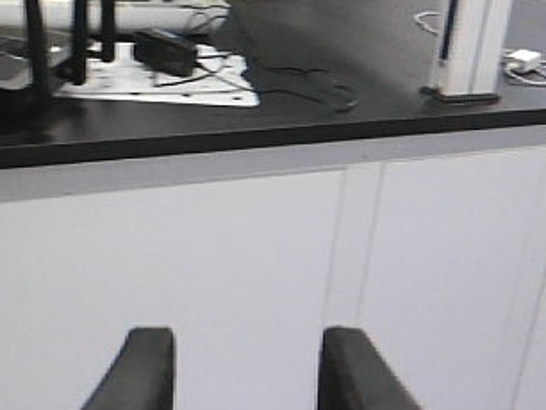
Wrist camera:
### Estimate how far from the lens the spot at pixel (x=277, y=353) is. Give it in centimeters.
Roughly 124.7 centimeters

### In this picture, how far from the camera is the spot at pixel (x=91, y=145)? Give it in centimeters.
Roughly 97.2 centimeters

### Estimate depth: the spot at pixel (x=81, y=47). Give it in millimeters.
Roughly 1065 millimeters

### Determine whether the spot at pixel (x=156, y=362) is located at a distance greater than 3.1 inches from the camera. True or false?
True

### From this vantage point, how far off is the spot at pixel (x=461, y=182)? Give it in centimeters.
Roughly 125.7 centimeters

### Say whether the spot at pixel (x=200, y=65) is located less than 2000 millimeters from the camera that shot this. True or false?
True

